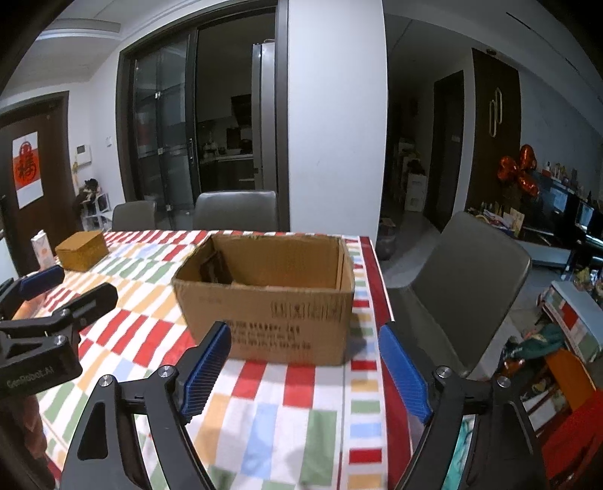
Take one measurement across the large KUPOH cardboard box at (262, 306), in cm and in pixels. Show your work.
Actual size ≈ 19.8 cm
Edge pixels: (262, 360), (263, 235)
Size in the image = √((263 - 262)² + (360 - 235)²) = 125 px
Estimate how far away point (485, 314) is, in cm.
47.3
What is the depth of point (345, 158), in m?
1.297
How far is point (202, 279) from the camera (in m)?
0.350
